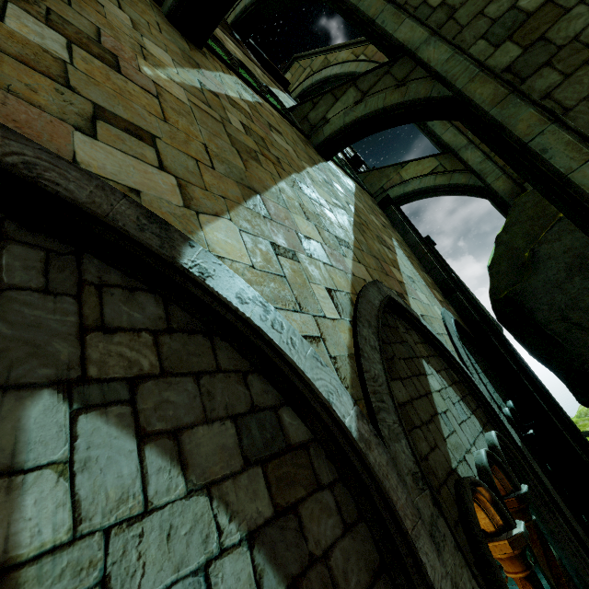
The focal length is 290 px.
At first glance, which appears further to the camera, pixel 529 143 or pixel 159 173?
pixel 529 143

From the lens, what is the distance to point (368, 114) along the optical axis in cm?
717

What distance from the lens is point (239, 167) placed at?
3.30 m

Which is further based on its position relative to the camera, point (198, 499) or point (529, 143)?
point (529, 143)

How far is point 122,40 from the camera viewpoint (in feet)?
10.0

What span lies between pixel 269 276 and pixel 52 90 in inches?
70.5

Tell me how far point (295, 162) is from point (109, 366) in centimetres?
518

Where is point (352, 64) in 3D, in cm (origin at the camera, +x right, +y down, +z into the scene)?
(261, -1025, 1315)

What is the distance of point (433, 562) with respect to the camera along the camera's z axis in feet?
5.42

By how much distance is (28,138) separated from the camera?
140 cm

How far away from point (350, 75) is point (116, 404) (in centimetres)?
1629

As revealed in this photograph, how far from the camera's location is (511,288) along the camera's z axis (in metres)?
7.43

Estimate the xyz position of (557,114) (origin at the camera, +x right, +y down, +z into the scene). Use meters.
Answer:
(4.23, -2.90, 4.74)

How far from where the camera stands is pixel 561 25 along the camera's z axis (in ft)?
16.1

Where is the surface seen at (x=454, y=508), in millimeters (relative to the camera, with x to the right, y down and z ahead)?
(1296, 1737, 2391)

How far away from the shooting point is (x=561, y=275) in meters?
6.46

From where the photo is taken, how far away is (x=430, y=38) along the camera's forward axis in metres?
6.31

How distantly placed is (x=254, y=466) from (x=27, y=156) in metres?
1.74

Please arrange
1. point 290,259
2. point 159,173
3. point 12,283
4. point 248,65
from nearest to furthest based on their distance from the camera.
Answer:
point 12,283 → point 159,173 → point 290,259 → point 248,65

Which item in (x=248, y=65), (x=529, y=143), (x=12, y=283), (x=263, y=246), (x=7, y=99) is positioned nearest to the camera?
(x=12, y=283)

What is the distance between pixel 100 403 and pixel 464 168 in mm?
11616

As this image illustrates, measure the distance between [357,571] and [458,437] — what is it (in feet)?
8.22

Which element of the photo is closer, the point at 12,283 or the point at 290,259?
the point at 12,283
